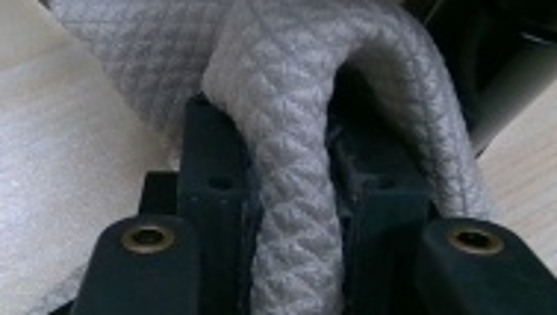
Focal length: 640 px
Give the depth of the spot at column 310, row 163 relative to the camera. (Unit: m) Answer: 0.084 m
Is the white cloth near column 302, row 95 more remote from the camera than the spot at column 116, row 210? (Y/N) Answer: N
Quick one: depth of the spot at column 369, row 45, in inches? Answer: 3.4 in
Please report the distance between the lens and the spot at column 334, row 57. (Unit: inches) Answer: 3.4 in
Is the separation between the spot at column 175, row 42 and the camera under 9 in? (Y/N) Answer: Y
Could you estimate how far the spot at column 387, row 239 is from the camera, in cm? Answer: 8.1 cm
